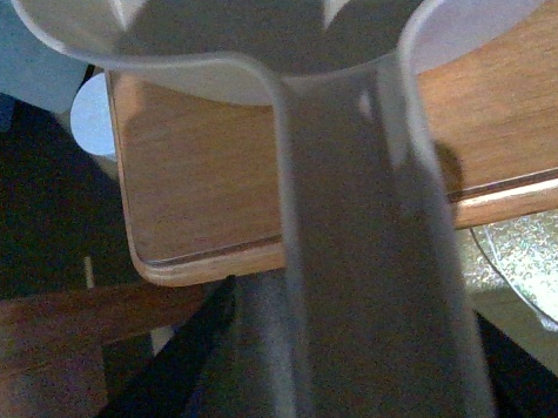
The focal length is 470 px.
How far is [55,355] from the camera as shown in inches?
17.57

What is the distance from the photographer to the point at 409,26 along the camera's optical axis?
0.087m

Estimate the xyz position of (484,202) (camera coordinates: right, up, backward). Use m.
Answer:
(0.065, 0.002, -0.147)

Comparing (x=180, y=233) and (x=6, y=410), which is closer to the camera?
(x=180, y=233)

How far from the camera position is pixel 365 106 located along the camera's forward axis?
100mm

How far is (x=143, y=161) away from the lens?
0.187 m

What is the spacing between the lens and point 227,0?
7.36 inches

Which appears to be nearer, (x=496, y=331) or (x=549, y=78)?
(x=496, y=331)

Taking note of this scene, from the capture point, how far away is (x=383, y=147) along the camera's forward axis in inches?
3.74

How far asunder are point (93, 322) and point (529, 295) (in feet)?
1.802

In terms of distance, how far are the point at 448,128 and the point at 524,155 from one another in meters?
0.025

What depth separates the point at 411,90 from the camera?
0.289 ft

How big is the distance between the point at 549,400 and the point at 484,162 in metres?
0.094

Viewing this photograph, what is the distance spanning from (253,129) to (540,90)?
9.7cm

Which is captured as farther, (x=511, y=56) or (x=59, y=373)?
(x=59, y=373)

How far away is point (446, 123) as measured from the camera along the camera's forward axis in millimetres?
152

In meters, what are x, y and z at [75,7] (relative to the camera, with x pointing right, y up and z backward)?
(-0.077, 0.076, -0.175)
